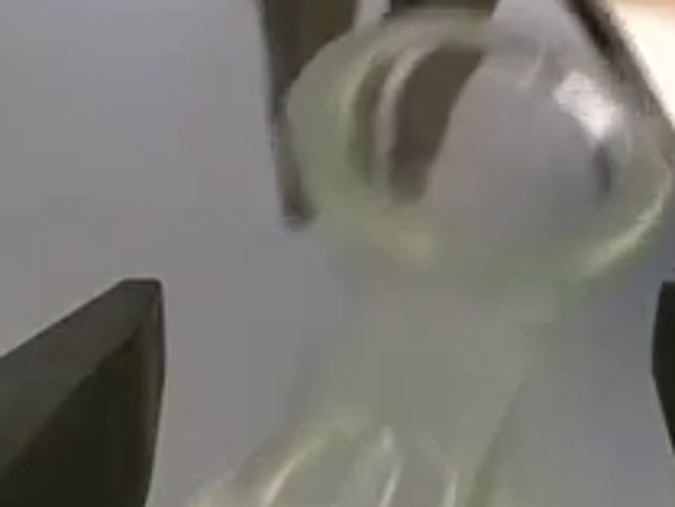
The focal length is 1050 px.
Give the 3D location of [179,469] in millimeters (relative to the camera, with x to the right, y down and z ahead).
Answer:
(-32, 43, 214)

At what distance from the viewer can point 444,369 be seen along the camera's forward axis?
0.239m

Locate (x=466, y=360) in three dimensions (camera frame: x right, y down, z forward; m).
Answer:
(0.029, 0.023, 0.242)

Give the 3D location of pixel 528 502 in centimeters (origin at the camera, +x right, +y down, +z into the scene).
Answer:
(3.8, 5.0, 21.9)

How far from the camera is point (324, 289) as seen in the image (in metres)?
0.250

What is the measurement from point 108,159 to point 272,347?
7.2 centimetres

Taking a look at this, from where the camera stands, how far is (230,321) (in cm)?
24.0

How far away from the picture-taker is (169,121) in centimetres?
28.3

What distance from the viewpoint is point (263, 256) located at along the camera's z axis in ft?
0.836

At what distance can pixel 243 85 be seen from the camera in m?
0.297

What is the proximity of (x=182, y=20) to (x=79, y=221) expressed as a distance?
8.8 cm

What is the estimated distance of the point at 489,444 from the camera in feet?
0.744

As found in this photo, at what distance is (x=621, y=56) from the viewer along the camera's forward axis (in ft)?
1.076

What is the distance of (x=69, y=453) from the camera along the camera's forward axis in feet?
0.255
